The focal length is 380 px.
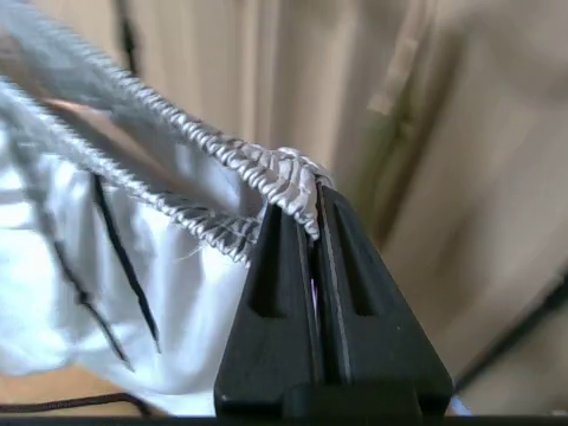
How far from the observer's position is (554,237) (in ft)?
2.11

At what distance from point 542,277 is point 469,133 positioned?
331mm

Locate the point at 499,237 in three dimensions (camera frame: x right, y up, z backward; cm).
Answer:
(39.4, -4.4, -70.2)

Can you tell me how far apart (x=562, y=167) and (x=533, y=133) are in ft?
0.23

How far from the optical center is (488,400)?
87.5 centimetres

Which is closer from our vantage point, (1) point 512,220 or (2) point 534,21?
(2) point 534,21

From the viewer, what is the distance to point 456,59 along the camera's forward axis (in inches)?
21.10

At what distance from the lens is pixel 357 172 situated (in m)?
0.79

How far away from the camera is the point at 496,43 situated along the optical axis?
49.4cm

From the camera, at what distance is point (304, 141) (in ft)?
2.71

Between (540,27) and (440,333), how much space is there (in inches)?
29.78

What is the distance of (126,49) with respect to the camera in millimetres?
904

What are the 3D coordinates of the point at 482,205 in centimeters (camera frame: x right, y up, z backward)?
(34.9, 1.4, -67.7)

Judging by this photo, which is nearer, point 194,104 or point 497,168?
point 497,168

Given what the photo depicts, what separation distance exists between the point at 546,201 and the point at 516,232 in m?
0.09

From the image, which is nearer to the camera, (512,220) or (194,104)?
(512,220)

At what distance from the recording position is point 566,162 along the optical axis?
55.1 centimetres

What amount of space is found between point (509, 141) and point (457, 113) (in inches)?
3.40

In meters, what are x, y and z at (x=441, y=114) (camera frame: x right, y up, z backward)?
(0.248, 0.156, -0.605)

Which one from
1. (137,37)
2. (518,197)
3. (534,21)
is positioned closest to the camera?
(534,21)

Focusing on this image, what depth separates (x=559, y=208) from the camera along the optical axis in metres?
0.60

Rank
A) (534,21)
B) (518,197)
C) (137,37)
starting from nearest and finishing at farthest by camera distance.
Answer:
(534,21) < (518,197) < (137,37)

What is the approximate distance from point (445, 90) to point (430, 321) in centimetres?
62.8
